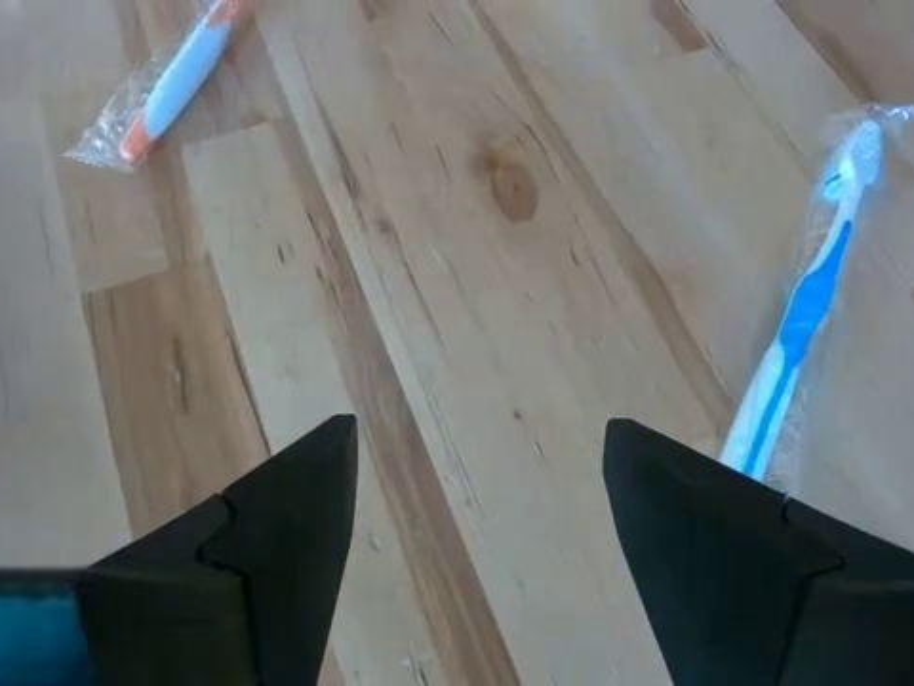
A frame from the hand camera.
the blue-bristled toothbrush seen at (852,170) alignment move from the gripper's centerline: 14.5 cm right, 4.0 cm up
